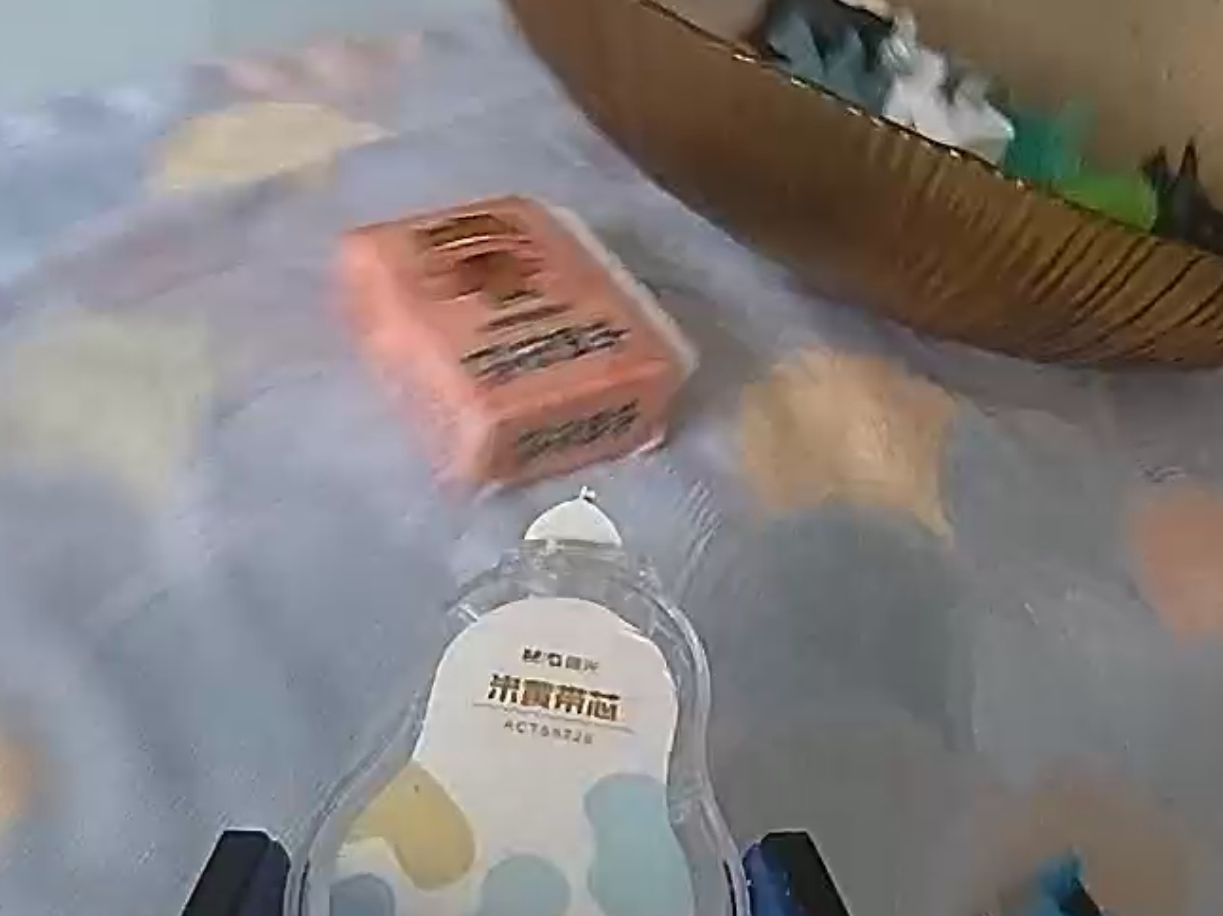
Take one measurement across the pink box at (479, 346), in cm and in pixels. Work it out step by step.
Actual size ≈ 5.1 cm
Edges: (384, 376), (648, 294)
Apparent size = √((648 − 384)² + (376 − 294)²) = 276 px
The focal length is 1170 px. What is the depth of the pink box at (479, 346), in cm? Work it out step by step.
Depth = focal length × actual size / apparent size = 1170 × 5.1 / 276 = 21.6 cm
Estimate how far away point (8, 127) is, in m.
0.249
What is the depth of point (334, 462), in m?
0.201
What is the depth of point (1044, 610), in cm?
20.8
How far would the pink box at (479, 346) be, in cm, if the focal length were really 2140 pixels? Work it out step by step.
Depth = focal length × actual size / apparent size = 2140 × 5.1 / 276 = 39.5 cm
